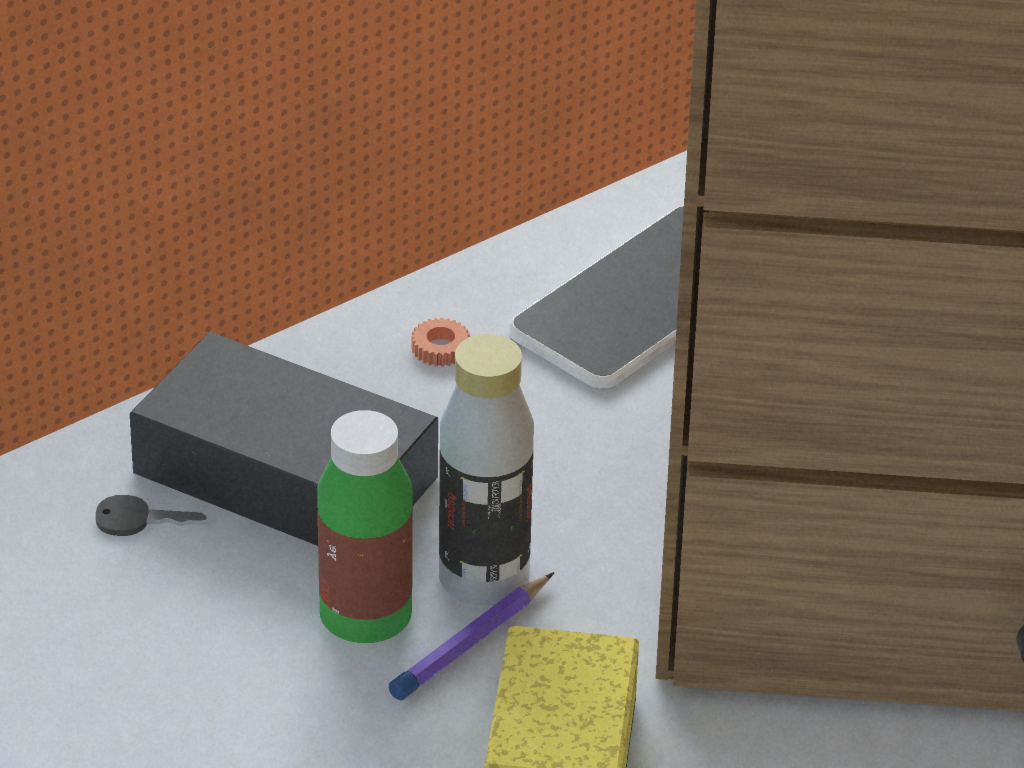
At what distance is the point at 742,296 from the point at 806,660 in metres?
0.210

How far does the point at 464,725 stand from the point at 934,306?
0.305 m

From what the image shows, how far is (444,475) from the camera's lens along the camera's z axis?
175.1 centimetres

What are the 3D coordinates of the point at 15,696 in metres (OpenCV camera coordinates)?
(-0.225, 0.142, 1.736)

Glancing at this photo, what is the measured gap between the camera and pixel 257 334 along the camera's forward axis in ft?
8.142

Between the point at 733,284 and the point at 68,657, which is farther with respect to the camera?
the point at 68,657

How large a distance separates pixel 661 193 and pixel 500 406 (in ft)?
1.125

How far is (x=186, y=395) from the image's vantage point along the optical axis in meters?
1.838

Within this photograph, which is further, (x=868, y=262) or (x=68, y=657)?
(x=68, y=657)

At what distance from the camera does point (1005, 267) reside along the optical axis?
5.148ft

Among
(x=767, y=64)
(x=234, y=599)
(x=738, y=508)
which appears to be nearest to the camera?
(x=767, y=64)

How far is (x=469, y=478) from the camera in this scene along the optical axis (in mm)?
1739

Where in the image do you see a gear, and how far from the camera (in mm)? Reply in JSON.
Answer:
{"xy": [434, 333], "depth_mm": 1933}

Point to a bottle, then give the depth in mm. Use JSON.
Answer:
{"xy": [485, 474], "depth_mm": 1735}

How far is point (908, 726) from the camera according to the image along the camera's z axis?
5.682ft

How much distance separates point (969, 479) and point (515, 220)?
0.968m

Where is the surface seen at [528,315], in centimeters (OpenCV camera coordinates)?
(0.8, -3.5, 193.9)

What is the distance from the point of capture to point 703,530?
167.6cm

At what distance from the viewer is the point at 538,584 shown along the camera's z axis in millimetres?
1788
